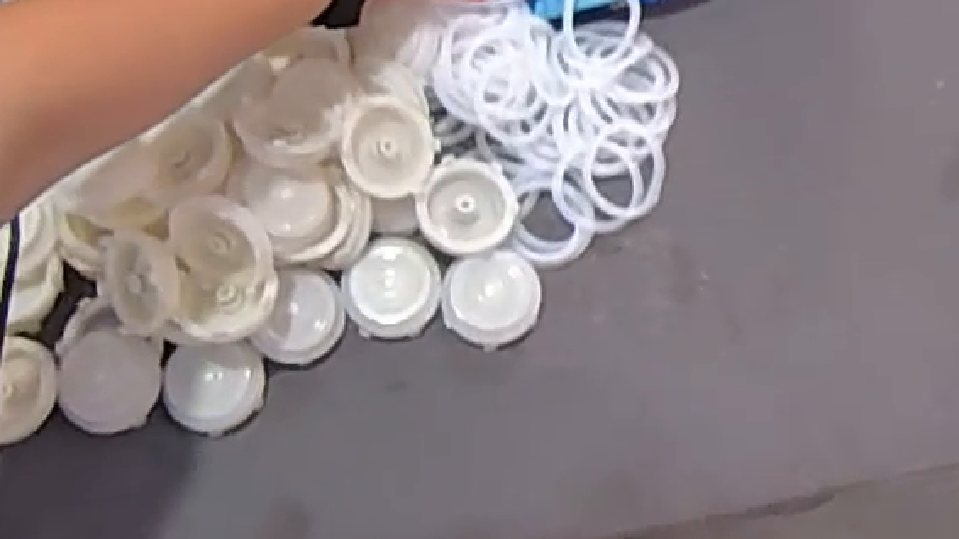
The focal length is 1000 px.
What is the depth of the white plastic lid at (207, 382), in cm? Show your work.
Endpoints: (162, 386), (265, 386)
Physical span ≈ 6.0 cm
Span in pixels = 265 - 162 = 103 px
Depth = focal length × physical span / span in pixels = 1000 × 6.0 / 103 = 58.3 cm
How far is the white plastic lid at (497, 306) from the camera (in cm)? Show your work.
Endpoints: (440, 300), (542, 300)
Physical span ≈ 6.0 cm
Span in pixels = 542 - 440 = 102 px
Depth = focal length × physical span / span in pixels = 1000 × 6.0 / 102 = 58.8 cm
